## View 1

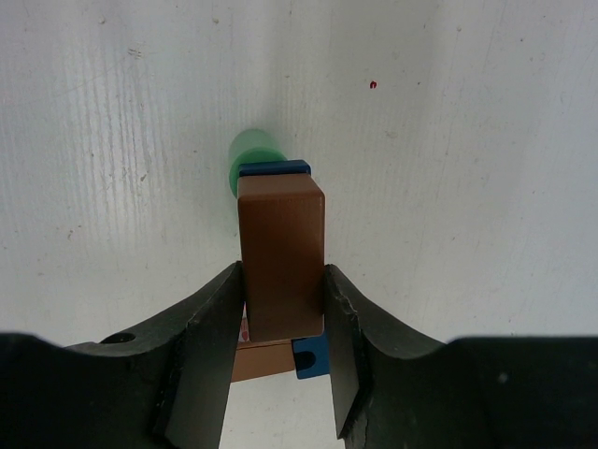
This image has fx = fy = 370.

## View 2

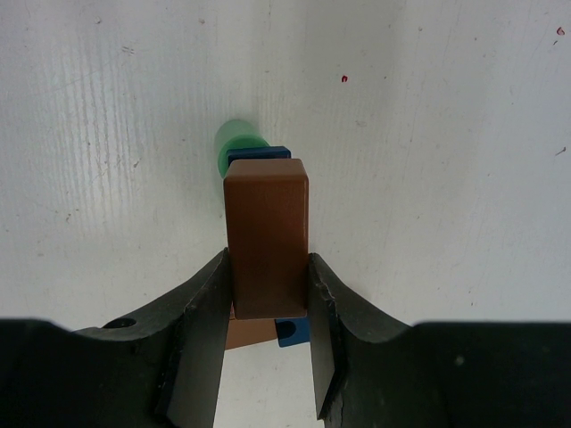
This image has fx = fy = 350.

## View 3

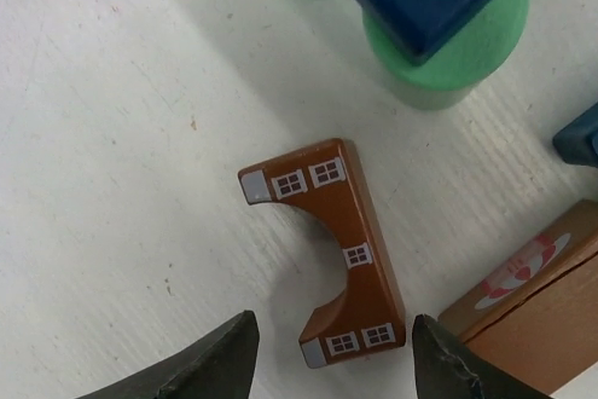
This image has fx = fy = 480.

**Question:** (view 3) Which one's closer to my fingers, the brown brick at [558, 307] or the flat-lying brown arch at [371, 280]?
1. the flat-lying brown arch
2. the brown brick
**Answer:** 1

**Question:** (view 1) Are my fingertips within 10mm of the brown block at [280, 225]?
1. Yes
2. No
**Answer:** 2

